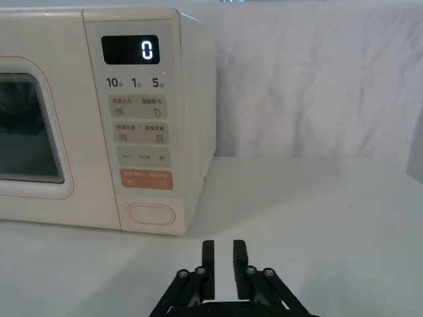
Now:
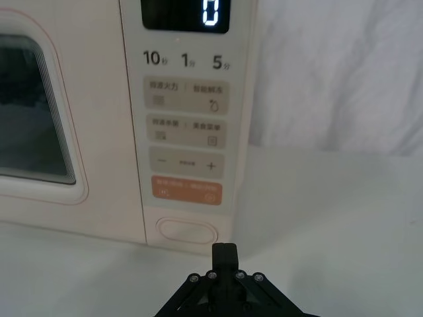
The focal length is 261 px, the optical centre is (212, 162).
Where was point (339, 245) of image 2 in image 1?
[281, 225]
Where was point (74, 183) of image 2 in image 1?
[63, 181]
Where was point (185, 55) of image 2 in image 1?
[134, 79]
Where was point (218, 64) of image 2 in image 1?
[156, 83]
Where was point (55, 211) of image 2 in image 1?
[50, 204]
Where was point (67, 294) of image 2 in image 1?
[57, 265]
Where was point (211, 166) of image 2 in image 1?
[161, 158]
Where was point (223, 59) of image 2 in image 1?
[159, 80]
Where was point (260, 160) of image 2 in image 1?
[230, 167]
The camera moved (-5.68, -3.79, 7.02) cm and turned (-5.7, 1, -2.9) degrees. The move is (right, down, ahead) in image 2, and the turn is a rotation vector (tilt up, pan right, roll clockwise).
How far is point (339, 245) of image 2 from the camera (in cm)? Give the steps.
Same point in image 1: (281, 225)
Lens distortion: small
Without the rotation = (281, 225) rotated by (5.7, -1, 2.9) degrees = (272, 201)
Shift in x = 272 - 339 = -67 px
Pixels from centre = 272 - 212 = 60 px
Depth = (focal length * move right - pixels from centre * move ahead) / shift = (261 * (-5.68) - 60 * 7.02) / (-67) = (-1482.48 - 421.2) / (-67) = -1903.68 / (-67) = 28.4 cm
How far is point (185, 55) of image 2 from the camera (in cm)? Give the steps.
Same point in image 1: (134, 79)
Lens distortion: small
Without the rotation = (134, 79) rotated by (5.7, -1, 2.9) degrees = (131, 45)
Shift in x = 131 - 185 = -54 px
Pixels from centre = 131 - 212 = -81 px
Depth = (focal length * move right - pixels from centre * move ahead) / shift = (261 * (-5.68) - (-81) * 7.02) / (-54) = (-1482.48 - (-568.62)) / (-54) = -913.86 / (-54) = 16.9 cm
